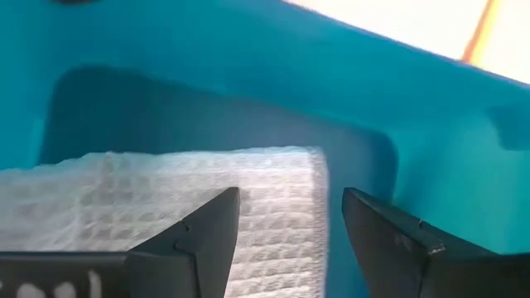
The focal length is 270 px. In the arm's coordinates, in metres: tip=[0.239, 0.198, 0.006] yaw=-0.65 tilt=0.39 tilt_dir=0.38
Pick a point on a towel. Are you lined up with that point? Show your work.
Towel: at (93, 203)
Going straight down, the gripper lands at: (284, 191)
Gap right in the picture ≈ -0.077 m
Gap up in the picture ≈ -0.002 m
Picture right, in the arm's axes = (cos(yaw), sin(yaw)) = (cos(-0.65), sin(-0.65)) = (0.796, -0.605)
Picture up, in the arm's axes = (-sin(yaw), cos(yaw)) = (0.605, 0.796)
Move = gap right * picture right + gap up * picture up = -0.077 * (0.796, -0.605) + (-0.002) * (0.605, 0.796) = (-0.063, 0.045) m
Target = tip + move = (0.239, 0.198) + (-0.063, 0.045) = (0.176, 0.243) m
Distance to move = sqrt((-0.063)^2 + 0.045^2) = 0.077 m
Lined up (within 0.02 m)? 0.077 >= 0.02, so no
